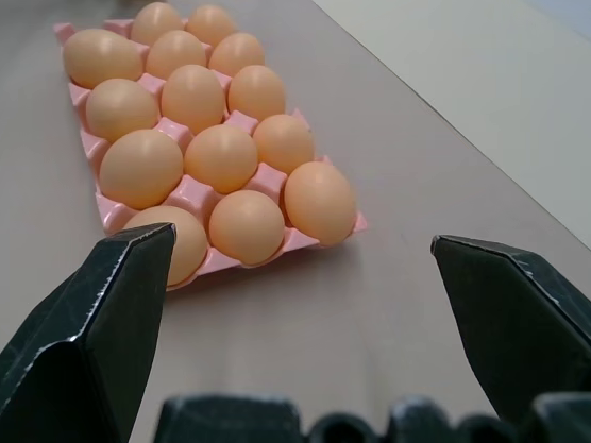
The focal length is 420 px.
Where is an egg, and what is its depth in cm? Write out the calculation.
Location: (247, 221)
Opposite edges: (213, 209), (281, 242)
Apparent size = sqrt((281 - 213)^2 + (242 - 209)^2) = 76 px
Actual size: about 3.9 cm
Distance = focal length * actual size / apparent size = 420 * 3.9 / 76 = 21.6 cm
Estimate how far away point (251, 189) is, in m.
0.236
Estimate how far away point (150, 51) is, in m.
0.294
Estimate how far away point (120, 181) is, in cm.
21.3
